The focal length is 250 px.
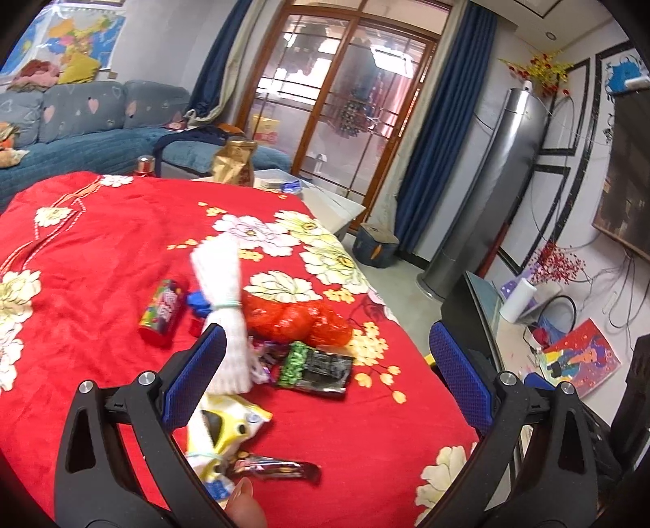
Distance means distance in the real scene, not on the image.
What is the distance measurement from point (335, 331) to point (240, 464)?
157 millimetres

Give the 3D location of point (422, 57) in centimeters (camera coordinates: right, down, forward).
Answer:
(90.9, -186.4, 162.1)

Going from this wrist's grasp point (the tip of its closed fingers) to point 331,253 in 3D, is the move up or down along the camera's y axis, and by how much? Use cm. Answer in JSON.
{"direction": "up", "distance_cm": 4.6}

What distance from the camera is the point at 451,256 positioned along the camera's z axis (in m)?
1.692

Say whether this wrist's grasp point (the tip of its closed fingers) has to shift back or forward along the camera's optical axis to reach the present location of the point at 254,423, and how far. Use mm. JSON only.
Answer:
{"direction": "forward", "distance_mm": 31}

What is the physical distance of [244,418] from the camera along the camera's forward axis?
158 mm

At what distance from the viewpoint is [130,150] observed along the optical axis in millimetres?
1335

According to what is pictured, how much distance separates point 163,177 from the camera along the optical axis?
1.546 metres

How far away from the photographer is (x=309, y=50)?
1916 mm

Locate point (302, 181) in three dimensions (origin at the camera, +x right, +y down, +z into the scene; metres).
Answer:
(-0.146, -0.518, 1.625)

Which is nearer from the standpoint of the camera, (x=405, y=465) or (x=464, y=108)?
(x=405, y=465)

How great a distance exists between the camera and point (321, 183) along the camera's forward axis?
246.1 centimetres

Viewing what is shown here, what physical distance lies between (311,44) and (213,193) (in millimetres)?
2448

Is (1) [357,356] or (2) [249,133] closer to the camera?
(1) [357,356]

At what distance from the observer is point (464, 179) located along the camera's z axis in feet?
5.917

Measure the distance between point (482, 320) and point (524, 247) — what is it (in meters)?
0.875

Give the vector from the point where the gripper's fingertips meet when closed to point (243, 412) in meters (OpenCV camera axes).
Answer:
(-0.063, 0.085, 0.030)

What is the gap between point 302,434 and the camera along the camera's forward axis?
183 millimetres

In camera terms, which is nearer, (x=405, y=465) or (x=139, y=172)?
(x=405, y=465)

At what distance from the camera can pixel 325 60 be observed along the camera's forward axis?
75.78 inches

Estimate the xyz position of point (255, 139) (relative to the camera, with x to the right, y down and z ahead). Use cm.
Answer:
(-75.4, -130.3, 245.5)

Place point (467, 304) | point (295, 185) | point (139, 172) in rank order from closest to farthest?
point (139, 172), point (467, 304), point (295, 185)

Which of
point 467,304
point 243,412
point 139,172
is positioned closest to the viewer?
point 243,412

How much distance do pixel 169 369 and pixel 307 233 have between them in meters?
0.489

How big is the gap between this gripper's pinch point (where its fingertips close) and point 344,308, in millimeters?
231

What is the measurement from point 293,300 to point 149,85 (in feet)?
9.471

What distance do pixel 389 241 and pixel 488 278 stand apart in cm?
85.5
